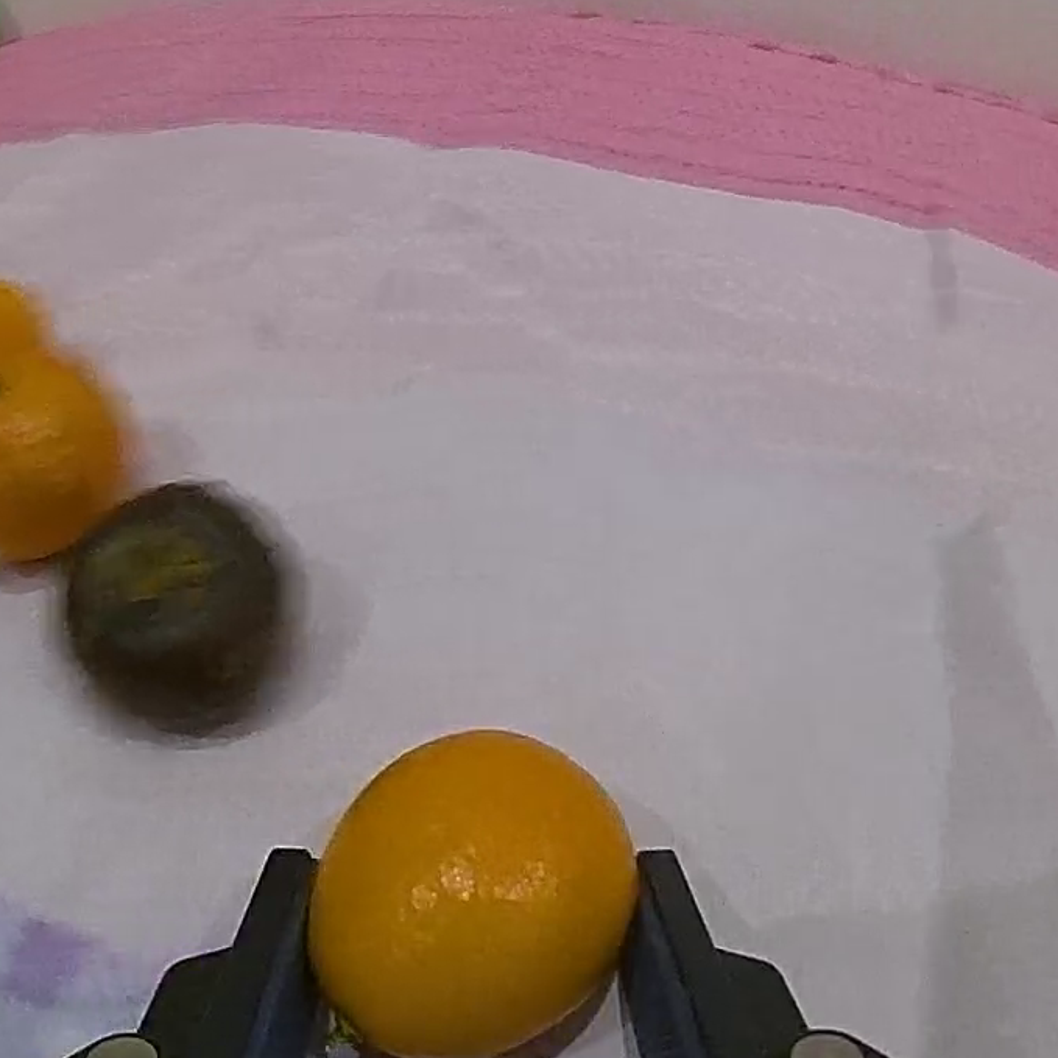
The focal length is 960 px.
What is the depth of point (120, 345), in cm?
20.6
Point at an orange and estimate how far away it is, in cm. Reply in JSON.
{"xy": [471, 899], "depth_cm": 9.1}
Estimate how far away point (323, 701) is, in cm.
14.6
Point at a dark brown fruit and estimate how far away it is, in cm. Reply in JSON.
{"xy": [176, 583], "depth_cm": 13.4}
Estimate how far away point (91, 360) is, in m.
0.20
